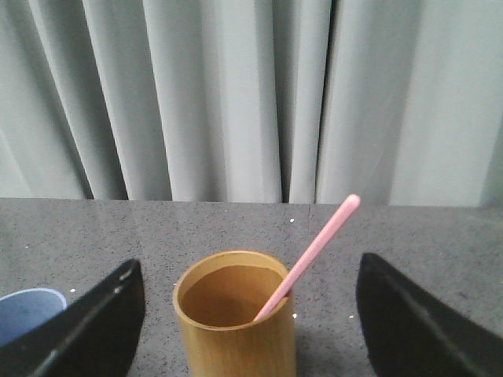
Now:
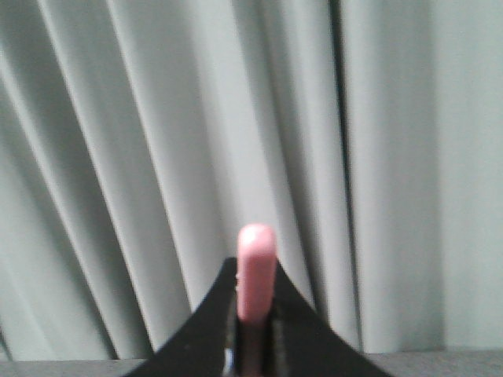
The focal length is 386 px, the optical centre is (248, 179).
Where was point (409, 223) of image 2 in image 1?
[374, 85]
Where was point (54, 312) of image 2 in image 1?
[31, 150]
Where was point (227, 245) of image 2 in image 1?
[202, 98]
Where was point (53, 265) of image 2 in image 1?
[30, 102]
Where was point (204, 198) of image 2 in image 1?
[183, 44]
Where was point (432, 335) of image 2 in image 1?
[378, 194]
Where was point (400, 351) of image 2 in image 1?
hidden
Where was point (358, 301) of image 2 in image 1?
[318, 157]
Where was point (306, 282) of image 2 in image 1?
[273, 136]
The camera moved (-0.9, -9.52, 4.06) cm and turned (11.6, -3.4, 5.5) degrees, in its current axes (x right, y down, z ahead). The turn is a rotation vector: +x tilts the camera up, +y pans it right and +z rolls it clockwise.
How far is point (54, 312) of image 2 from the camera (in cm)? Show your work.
Match in image 1: (31, 150)
Lens distortion: small
Without the rotation = (31, 150) rotated by (-11.6, 3.4, -5.5) degrees = (60, 248)
Parallax in y = 248 - 312 = -64 px
Pixels from centre = 248 - 179 = 69 px
Depth = (focal length × move down - pixels from centre × move ahead) / parallax = (386 × (-9.52) - 69 × 4.06) / (-64) = (-3674.72 - 280.14) / (-64) = -3954.86 / (-64) = 61.8 cm
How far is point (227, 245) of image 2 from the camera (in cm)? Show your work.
Match in image 1: (202, 98)
Lens distortion: small
Without the rotation = (202, 98) rotated by (-11.6, 3.4, -5.5) degrees = (222, 181)
Parallax in y = 181 - 245 = -64 px
Pixels from centre = 181 - 179 = 2 px
Depth = (focal length × move down - pixels from centre × move ahead) / parallax = (386 × (-9.52) - 2 × 4.06) / (-64) = (-3674.72 - 8.12) / (-64) = -3682.84 / (-64) = 57.5 cm
